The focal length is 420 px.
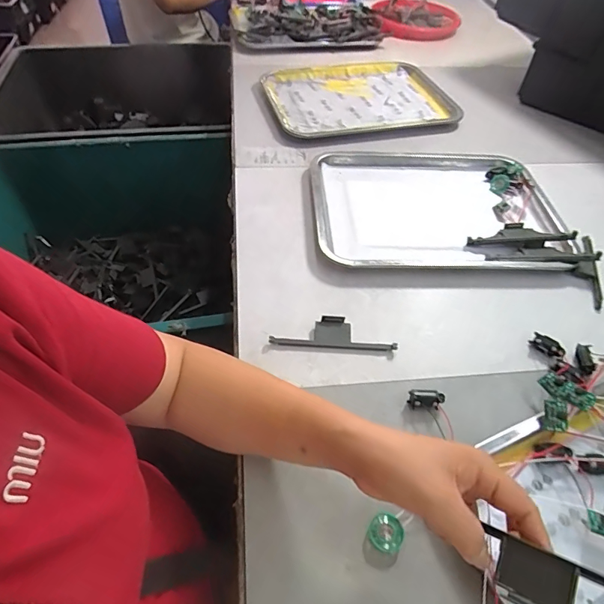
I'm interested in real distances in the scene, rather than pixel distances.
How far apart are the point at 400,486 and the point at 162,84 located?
1.254 meters

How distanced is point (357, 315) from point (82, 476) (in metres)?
0.322

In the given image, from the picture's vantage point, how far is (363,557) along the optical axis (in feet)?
1.095

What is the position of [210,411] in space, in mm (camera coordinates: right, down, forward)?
(-78, 93, 356)

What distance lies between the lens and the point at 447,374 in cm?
44.8

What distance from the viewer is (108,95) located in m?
1.207

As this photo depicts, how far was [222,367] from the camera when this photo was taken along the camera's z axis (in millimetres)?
368

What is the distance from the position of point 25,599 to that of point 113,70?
1336 millimetres

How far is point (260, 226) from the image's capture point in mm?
583

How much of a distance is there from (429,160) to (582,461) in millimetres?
486

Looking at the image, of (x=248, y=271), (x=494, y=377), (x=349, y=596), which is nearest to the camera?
(x=349, y=596)

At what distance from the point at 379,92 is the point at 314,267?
52.4cm

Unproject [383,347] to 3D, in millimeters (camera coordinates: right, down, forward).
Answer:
(90, 50, 460)

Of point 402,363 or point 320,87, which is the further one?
point 320,87

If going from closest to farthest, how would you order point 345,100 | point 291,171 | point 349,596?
point 349,596 → point 291,171 → point 345,100

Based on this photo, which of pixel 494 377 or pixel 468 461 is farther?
pixel 494 377

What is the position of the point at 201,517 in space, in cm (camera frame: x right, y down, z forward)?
(-10.3, 22.1, 42.9)

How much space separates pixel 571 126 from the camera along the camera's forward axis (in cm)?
83.9

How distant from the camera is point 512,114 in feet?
2.787

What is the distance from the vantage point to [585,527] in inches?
13.98

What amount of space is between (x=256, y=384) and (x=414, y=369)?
18.9cm

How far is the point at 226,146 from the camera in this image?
0.881 meters

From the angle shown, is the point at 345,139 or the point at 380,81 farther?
the point at 380,81
